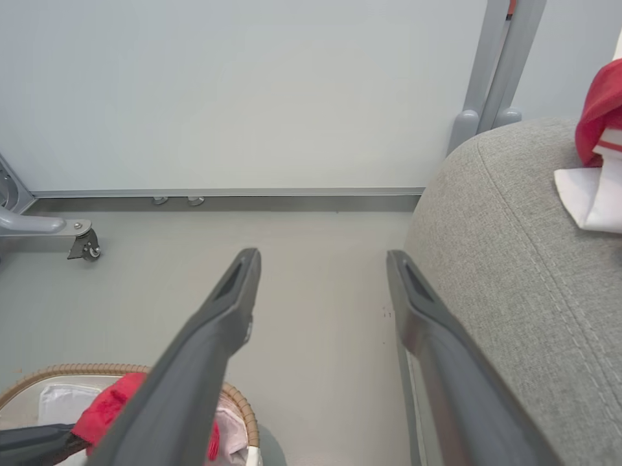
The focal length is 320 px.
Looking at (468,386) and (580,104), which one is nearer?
(468,386)

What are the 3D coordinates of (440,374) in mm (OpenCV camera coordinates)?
(27, 29, 64)

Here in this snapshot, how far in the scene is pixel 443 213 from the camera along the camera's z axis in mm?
288

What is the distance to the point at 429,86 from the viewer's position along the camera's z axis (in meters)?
0.543

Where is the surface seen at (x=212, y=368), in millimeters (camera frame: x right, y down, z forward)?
(-23, 31, 72)

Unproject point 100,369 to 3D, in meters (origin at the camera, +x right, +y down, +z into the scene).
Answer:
(-0.237, 0.154, 0.344)

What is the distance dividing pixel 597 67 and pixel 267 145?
1.853ft

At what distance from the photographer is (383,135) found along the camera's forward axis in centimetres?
60.6

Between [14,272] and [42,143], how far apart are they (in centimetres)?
29.9

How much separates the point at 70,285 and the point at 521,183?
80.0 centimetres

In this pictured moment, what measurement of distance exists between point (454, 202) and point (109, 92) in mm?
641

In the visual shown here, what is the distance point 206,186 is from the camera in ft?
2.370

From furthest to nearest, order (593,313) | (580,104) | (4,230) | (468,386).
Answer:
(4,230), (580,104), (593,313), (468,386)

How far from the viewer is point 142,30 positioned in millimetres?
529

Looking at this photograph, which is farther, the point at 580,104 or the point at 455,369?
the point at 580,104

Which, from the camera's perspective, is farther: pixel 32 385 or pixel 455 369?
pixel 32 385

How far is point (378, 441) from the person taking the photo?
40.3 cm

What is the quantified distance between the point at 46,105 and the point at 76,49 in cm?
15.5

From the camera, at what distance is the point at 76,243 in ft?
2.235

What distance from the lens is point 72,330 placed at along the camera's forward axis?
57.6 cm

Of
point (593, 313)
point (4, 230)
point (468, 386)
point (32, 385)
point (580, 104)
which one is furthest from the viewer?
point (4, 230)

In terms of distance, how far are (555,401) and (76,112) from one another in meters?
0.825

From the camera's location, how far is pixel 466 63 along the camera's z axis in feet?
1.692
